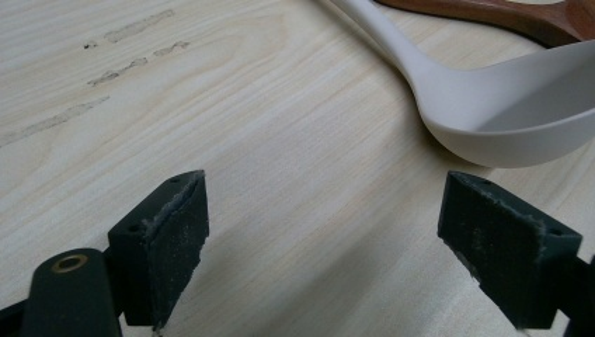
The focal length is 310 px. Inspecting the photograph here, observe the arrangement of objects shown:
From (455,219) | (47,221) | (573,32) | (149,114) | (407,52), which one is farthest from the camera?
(573,32)

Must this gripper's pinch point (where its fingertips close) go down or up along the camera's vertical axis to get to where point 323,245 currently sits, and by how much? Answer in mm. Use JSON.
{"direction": "down", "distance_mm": 23}

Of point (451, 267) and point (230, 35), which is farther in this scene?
point (230, 35)

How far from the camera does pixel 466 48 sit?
186 millimetres

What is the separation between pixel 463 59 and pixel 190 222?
0.594ft

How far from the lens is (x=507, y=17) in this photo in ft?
0.628

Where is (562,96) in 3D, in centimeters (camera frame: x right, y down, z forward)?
(12.0, -3.3, 13.7)

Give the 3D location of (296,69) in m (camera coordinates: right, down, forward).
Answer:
(0.000, -0.052, 0.161)

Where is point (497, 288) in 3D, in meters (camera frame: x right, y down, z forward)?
(0.048, 0.029, 0.073)

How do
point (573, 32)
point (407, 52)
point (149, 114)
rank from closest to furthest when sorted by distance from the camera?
point (149, 114) < point (407, 52) < point (573, 32)

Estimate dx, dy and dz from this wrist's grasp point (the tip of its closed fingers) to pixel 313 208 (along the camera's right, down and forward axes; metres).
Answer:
(-0.003, 0.009, 0.013)

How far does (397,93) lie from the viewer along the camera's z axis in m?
0.162

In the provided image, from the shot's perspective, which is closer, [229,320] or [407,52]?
[229,320]

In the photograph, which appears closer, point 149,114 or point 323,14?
point 149,114

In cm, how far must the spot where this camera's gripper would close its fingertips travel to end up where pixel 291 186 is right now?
2.1

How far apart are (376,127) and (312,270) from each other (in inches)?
3.00

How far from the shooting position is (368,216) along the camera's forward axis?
128 mm

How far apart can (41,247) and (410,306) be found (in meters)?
0.136

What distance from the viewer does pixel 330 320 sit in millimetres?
108

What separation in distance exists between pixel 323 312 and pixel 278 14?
0.161 meters

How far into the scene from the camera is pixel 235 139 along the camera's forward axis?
13.7 cm

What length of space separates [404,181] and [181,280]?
0.102 meters

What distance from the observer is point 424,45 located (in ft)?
0.599

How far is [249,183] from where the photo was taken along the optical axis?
0.128 meters

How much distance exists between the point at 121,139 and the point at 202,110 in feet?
0.121

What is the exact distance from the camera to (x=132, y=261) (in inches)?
2.45

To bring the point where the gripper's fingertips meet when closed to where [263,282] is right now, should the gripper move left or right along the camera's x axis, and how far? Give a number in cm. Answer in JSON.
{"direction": "left", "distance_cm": 2.2}
